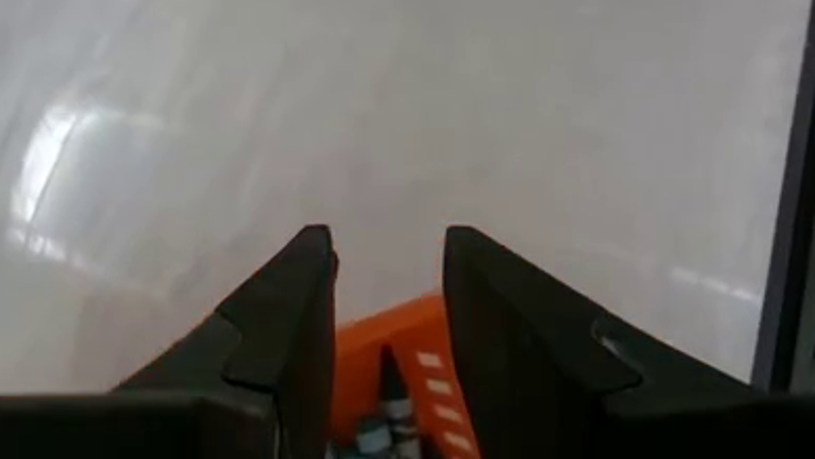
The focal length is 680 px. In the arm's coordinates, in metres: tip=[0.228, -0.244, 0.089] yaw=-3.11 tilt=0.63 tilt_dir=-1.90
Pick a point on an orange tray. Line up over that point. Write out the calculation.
Orange tray: pixel (407, 359)
Where the gripper would land: (299, 279)
Gap right in the picture ≈ 0.025 m
Gap up in the picture ≈ -0.020 m
Picture right, in the arm's axes = (cos(yaw), sin(yaw)) = (cos(-3.11), sin(-3.11)) = (-1.000, -0.032)
Picture up, in the arm's axes = (-sin(yaw), cos(yaw)) = (0.032, -1.000)
Move = gap right * picture right + gap up * picture up = 0.025 * (-1.000, -0.032) + (-0.020) * (0.032, -1.000) = (-0.026, 0.019) m
New position = tip + move = (0.228, -0.244) + (-0.026, 0.019) = (0.202, -0.225) m
Length of the move = sqrt((-0.026)^2 + 0.019^2) = 0.032 m
Lined up to begin with (within 0.02 m)? 0.032 >= 0.02, so no
